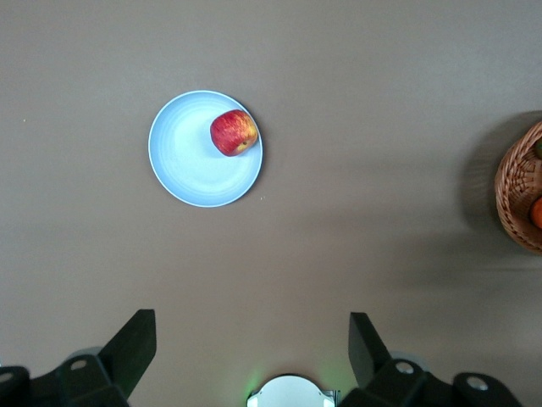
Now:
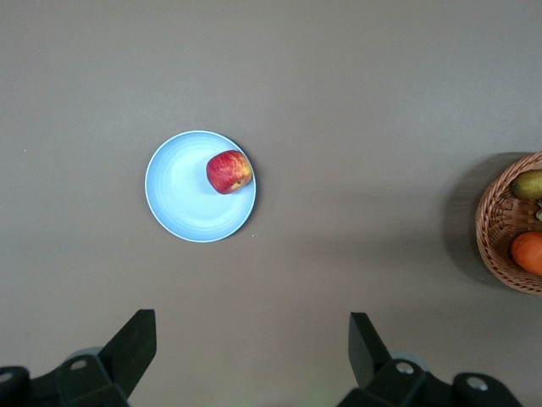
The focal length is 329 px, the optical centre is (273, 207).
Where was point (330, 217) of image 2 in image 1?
[341, 177]
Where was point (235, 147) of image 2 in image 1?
[239, 107]
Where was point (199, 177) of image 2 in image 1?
[203, 140]
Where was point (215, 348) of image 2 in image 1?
[229, 312]
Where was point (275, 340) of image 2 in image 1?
[288, 302]
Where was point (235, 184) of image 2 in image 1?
[241, 145]
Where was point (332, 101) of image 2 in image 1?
[340, 52]
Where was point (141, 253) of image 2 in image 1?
[150, 220]
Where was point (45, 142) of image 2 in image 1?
[43, 110]
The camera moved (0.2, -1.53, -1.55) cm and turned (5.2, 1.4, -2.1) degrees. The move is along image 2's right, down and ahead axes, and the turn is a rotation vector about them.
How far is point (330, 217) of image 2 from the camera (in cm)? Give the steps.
Match in image 1: (341, 177)
Lens distortion: small
Without the rotation = (341, 177) rotated by (-5.2, -1.4, 2.1) degrees = (333, 209)
Disparity in y = 209 - 217 = -8 px, too small to triangulate
Depth by eye ≈ 60.4 cm
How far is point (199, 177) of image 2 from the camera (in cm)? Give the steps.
Match in image 1: (203, 140)
Lens distortion: small
Without the rotation = (203, 140) rotated by (-5.2, -1.4, 2.1) degrees = (198, 168)
Disparity in y = 168 - 177 = -9 px, too small to triangulate
Depth by eye ≈ 59.5 cm
